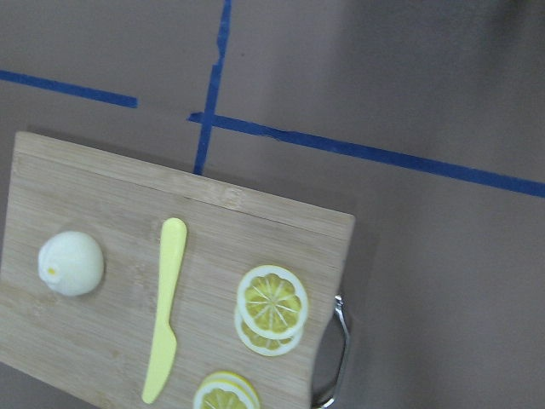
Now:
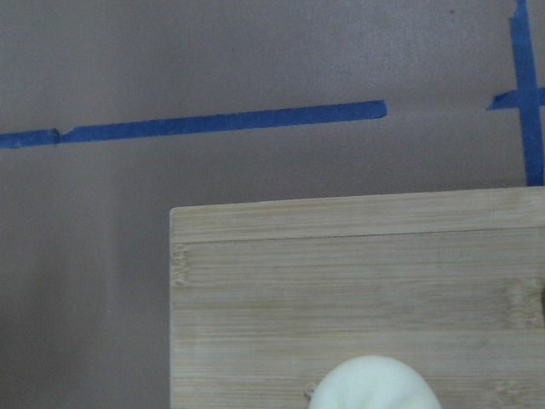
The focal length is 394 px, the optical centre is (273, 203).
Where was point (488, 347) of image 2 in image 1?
[136, 245]
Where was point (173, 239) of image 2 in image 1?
[14, 149]
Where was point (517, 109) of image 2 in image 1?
[201, 124]
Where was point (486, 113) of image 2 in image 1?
[185, 122]
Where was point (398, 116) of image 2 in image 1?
[141, 109]
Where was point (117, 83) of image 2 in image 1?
[8, 45]
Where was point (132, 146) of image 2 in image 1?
[11, 87]
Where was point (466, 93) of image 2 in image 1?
[178, 106]
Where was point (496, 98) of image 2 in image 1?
[191, 114]
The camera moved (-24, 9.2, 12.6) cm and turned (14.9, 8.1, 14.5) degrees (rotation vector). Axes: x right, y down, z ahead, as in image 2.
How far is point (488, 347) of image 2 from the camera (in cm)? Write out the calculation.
In image 1: (136, 245)
Lens distortion: small
Without the rotation = (136, 245) rotated by (-14.9, -8.1, -14.5) degrees = (88, 406)
Disparity in x = 88 - 488 = -400 px
Pixels from centre = 88 - 273 = -185 px
Depth = (focal length × move right - pixels from centre × move ahead) / disparity = (394 × (-24) - (-185) × 12.6) / (-400) = (-9456 - (-2331)) / (-400) = -7125 / (-400) = 17.8 cm
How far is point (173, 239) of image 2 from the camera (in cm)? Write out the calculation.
In image 1: (14, 149)
Lens distortion: small
Without the rotation = (14, 149) rotated by (-14.9, -8.1, -14.5) degrees = (-74, 335)
Disparity in x = -74 - 173 = -247 px
Pixels from centre = -74 - 273 = -347 px
Depth = (focal length × move right - pixels from centre × move ahead) / disparity = (394 × (-24) - (-347) × 12.6) / (-247) = (-9456 - (-4372.2)) / (-247) = -5083.8 / (-247) = 20.6 cm
